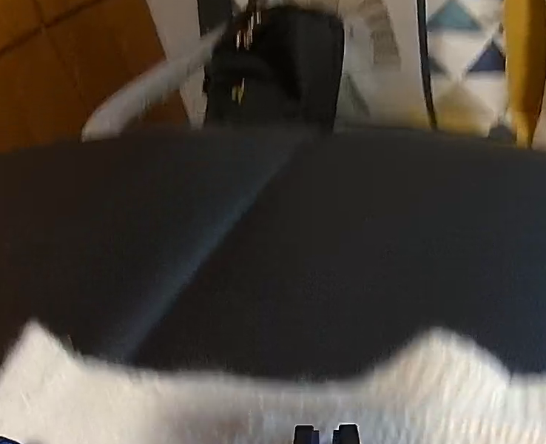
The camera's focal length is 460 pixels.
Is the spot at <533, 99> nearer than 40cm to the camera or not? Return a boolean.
False
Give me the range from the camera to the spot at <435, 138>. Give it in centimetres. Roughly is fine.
Approx. 31cm
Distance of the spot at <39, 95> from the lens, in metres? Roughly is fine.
Approx. 1.08m
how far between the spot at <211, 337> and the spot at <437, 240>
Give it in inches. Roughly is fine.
Approx. 5in
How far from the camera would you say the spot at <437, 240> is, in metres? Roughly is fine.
Approx. 0.23m
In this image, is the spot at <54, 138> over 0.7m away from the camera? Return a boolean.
True
